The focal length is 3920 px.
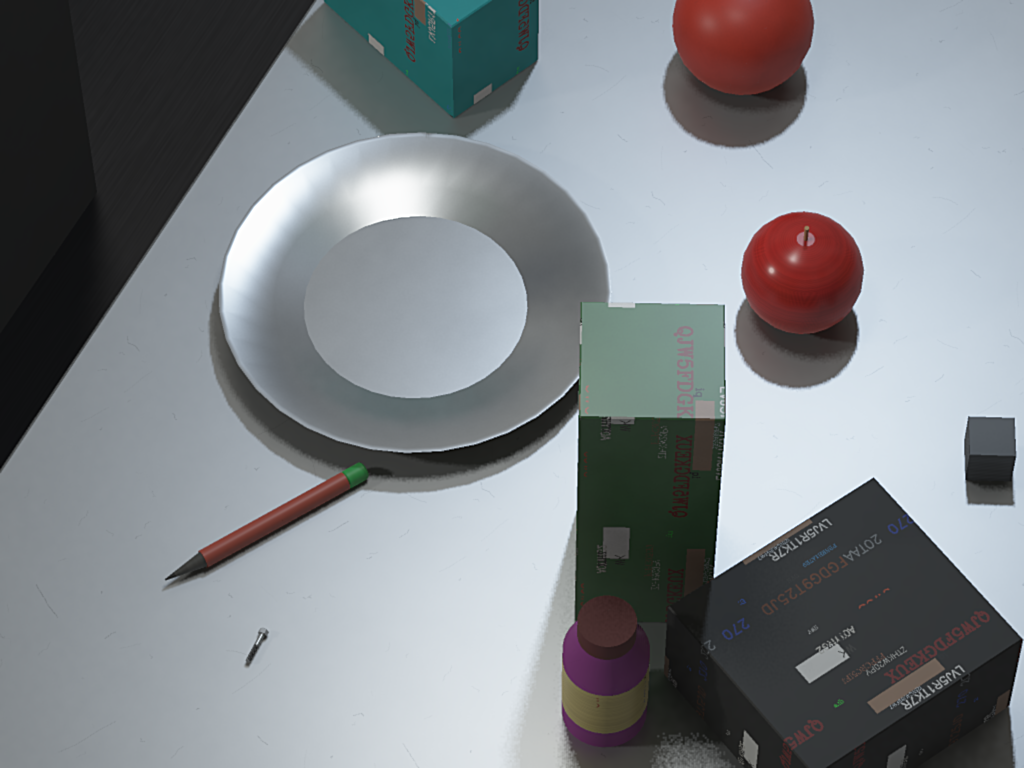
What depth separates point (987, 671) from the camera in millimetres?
1987

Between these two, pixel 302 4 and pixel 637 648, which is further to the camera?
pixel 302 4

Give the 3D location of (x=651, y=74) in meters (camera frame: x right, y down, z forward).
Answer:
(0.081, -0.180, 2.280)

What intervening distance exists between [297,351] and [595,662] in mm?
294

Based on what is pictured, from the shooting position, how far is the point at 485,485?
2121 mm

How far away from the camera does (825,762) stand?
6.386ft

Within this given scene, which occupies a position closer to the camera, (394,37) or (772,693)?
(772,693)

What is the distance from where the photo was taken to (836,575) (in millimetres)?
2007

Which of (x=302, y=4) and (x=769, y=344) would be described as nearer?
(x=769, y=344)

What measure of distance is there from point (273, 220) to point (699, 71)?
0.850 feet

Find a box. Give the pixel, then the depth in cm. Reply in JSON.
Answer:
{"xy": [649, 451], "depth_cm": 193.6}

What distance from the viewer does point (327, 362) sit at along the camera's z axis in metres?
2.16

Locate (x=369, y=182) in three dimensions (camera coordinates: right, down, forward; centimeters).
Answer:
(-8.1, -11.4, 222.1)

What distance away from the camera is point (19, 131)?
291.3 cm

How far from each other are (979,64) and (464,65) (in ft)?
1.00

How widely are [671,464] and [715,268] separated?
11.02 inches

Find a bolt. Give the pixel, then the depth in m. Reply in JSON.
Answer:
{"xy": [257, 643], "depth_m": 2.062}

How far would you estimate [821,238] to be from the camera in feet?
7.01

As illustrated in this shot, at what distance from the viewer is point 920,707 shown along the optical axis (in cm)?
196.5
